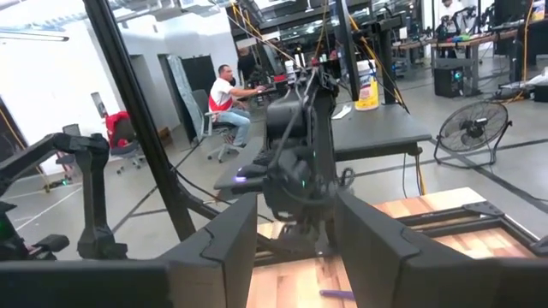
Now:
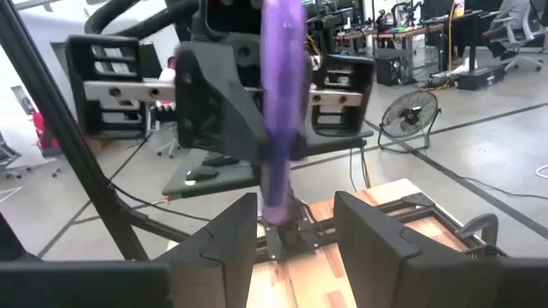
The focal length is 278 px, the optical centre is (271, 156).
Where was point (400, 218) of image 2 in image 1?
[461, 226]
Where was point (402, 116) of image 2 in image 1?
[463, 128]
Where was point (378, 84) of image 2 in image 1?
[437, 96]
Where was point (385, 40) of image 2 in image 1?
[446, 50]
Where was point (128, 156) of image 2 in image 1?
[182, 159]
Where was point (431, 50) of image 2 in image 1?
[501, 59]
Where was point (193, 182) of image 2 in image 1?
[243, 179]
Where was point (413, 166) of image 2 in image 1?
[476, 182]
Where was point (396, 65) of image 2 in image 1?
[457, 75]
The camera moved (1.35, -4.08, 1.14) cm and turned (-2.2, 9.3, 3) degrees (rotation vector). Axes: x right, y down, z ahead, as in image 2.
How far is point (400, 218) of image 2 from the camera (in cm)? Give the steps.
Same point in image 1: (461, 226)
Lens distortion: small
Corrected for the turn = (461, 226) rotated by (2.2, -9.3, -3) degrees = (402, 201)
Disparity in y = 201 − 218 = -17 px
Pixels from centre = 201 − 156 = 45 px
Depth = (focal length × move down − pixels from centre × move ahead) / disparity = (278 × (-4.08) − 45 × 1.14) / (-17) = (-1134.24 − 51.3) / (-17) = -1185.54 / (-17) = 69.7 cm
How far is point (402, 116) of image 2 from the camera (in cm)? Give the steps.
Same point in image 1: (463, 128)
Lens distortion: small
Corrected for the turn = (463, 128) rotated by (2.2, -9.3, -3) degrees = (402, 112)
Disparity in y = 112 − 116 = -4 px, too small to triangulate
Depth by eye ≈ 278.0 cm
